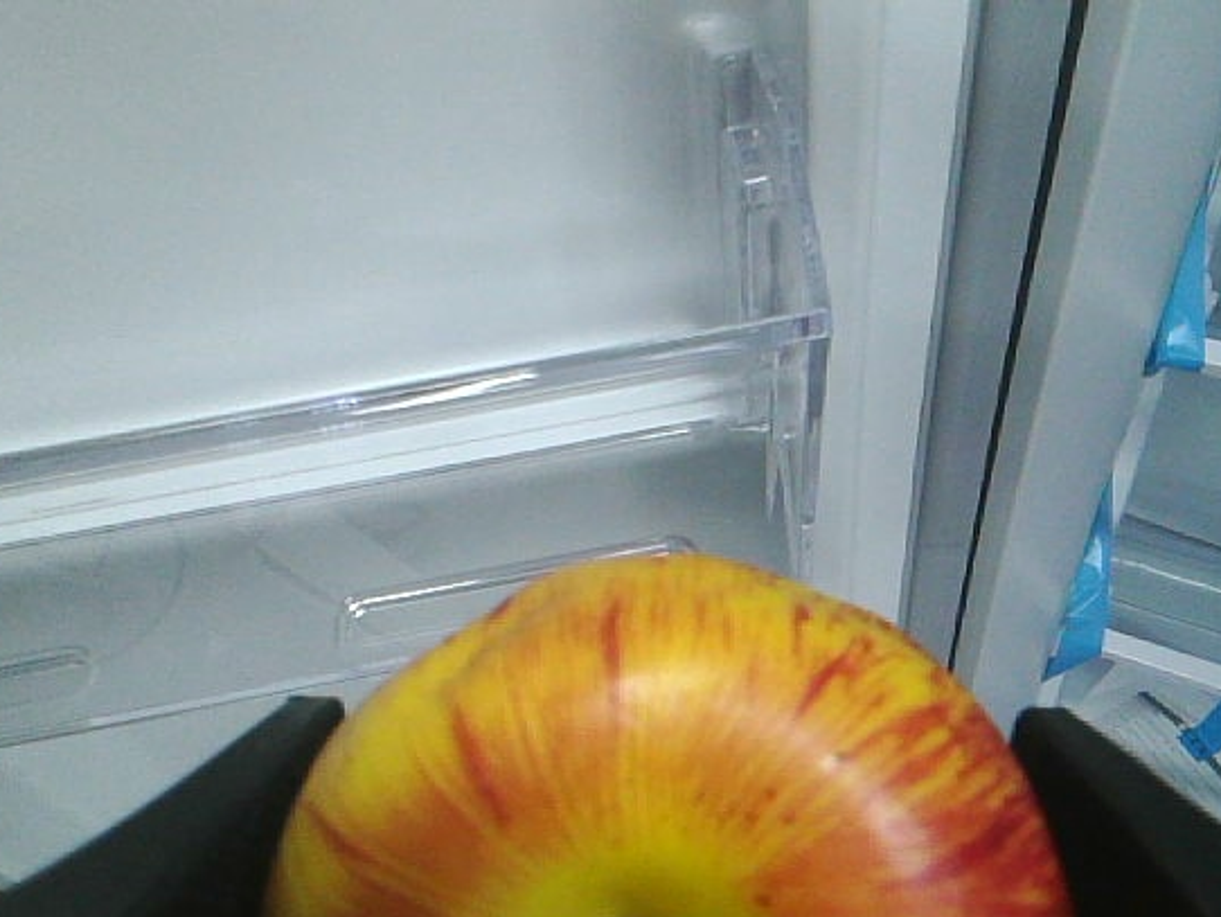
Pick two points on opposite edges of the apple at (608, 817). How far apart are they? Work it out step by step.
Actual span ≈ 6.3 cm
Edges: (291, 817), (1041, 817)
Apparent span = 1041 - 291 = 750 px
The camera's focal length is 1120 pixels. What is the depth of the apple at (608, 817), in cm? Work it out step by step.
Depth = focal length * actual span / apparent span = 1120 * 6.3 / 750 = 9.4 cm
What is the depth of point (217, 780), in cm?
9.7
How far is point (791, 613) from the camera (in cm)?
9.6
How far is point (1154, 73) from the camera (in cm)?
24.8
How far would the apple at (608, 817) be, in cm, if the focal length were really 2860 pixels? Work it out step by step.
Depth = focal length * actual span / apparent span = 2860 * 6.3 / 750 = 24.0 cm
